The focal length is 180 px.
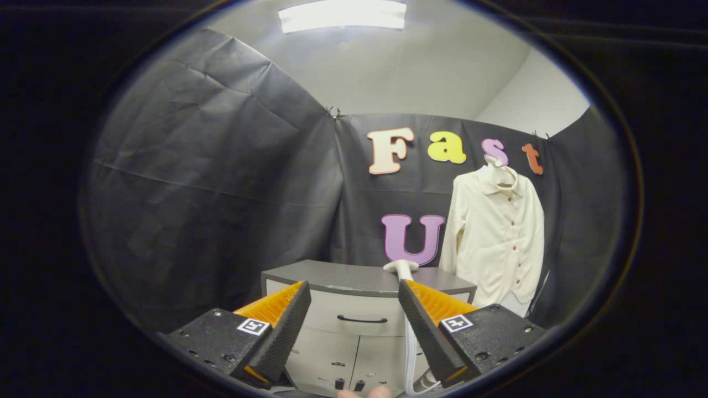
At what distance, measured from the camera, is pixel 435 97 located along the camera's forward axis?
1884 millimetres

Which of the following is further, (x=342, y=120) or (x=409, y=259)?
(x=342, y=120)

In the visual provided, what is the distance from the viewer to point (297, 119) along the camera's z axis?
65.9 cm

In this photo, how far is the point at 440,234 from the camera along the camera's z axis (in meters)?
0.81

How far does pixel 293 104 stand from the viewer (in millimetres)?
617

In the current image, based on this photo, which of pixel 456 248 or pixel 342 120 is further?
pixel 342 120

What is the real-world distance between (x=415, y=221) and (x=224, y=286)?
0.86 metres

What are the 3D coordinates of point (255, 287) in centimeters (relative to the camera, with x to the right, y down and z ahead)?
(-33.9, 31.0, 47.4)

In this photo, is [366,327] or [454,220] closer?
[366,327]

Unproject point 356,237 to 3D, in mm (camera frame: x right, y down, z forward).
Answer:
(-8, 185, 908)

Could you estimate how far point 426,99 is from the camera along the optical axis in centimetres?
194.3

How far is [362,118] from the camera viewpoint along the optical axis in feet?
3.45

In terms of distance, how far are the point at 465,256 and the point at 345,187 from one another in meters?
0.68

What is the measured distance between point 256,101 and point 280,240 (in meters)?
0.55

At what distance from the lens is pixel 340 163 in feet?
3.11

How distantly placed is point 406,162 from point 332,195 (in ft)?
1.46

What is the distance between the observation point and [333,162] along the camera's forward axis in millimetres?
909
